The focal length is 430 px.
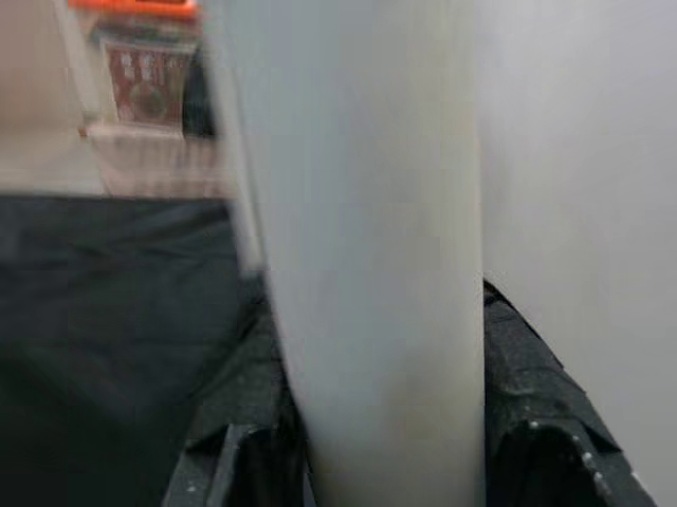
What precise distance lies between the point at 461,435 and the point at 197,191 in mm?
1074

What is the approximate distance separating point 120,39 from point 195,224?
21.38 inches

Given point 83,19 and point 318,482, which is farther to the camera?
point 83,19

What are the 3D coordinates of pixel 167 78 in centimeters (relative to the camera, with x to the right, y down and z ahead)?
(-38.6, -37.6, 95.1)

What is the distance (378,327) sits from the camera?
0.056 meters

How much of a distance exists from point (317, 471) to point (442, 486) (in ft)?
0.062

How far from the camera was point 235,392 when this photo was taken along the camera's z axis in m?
0.060

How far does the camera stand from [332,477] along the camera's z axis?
2.53 inches

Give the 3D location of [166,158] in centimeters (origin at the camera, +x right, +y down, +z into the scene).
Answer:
(-41.4, -20.9, 101.6)

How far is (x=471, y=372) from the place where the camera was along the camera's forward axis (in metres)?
0.061

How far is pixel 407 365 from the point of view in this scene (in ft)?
0.188

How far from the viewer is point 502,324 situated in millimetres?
68

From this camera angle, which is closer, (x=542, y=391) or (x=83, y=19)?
(x=542, y=391)

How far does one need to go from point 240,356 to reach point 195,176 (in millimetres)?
1047

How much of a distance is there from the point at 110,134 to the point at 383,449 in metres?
1.105

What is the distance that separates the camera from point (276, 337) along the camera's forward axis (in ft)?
0.217

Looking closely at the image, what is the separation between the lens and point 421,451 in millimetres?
61

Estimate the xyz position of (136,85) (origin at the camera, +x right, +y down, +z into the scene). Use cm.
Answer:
(-45.9, -36.5, 96.0)

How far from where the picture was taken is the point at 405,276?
0.055 meters

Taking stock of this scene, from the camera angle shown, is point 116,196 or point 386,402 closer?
point 386,402
